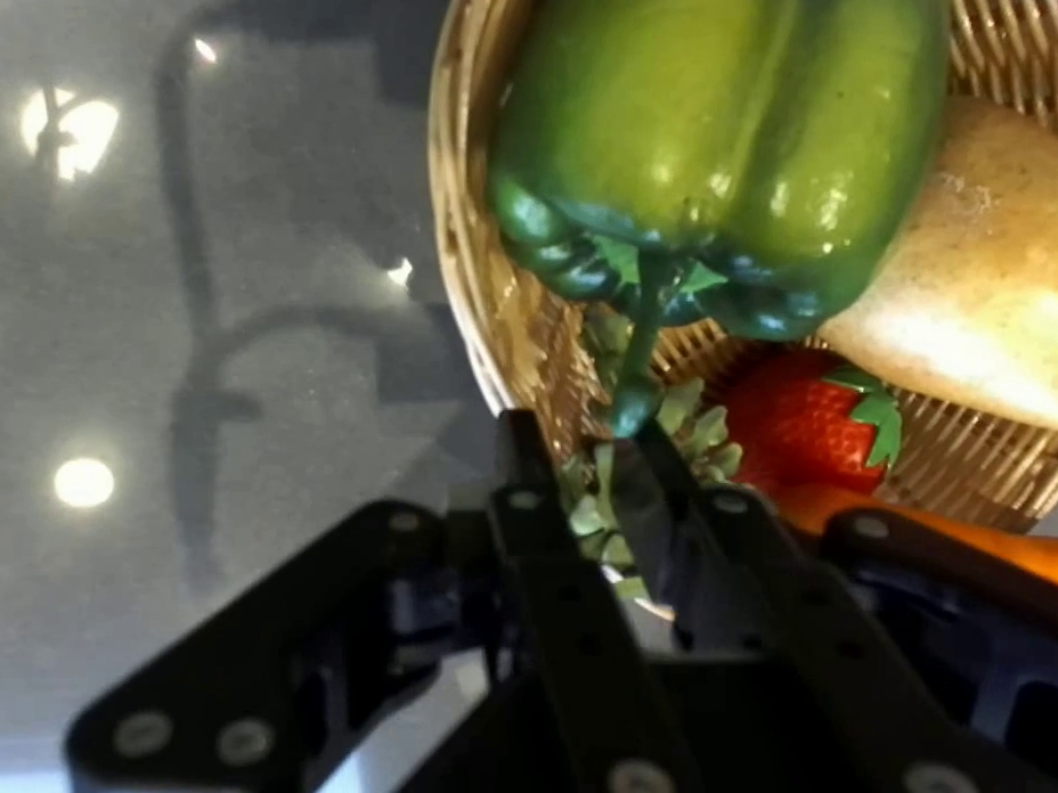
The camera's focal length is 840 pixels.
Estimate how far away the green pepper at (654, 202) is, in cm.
14.8
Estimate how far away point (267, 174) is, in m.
0.211
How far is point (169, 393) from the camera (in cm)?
23.2
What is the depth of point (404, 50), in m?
0.204
